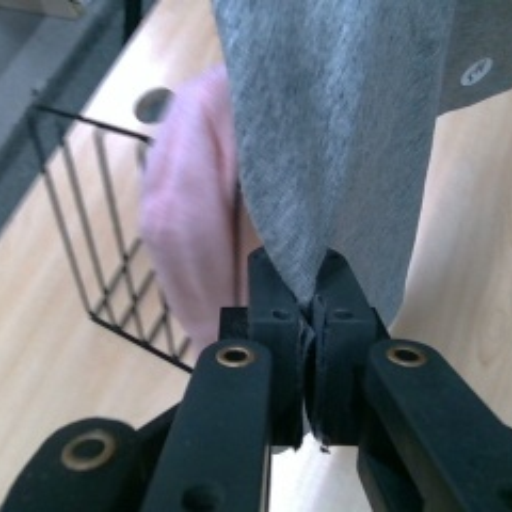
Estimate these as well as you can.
Moving the pink cloth at [184, 237] over to the fabric at [336, 129] requires a horizontal shift in the frame to the right.
In distance from the camera, the pink cloth at [184, 237] compared with the fabric at [336, 129] is farther.
The vertical direction in the picture that takes the fabric at [336, 129] to the pink cloth at [184, 237] is down.
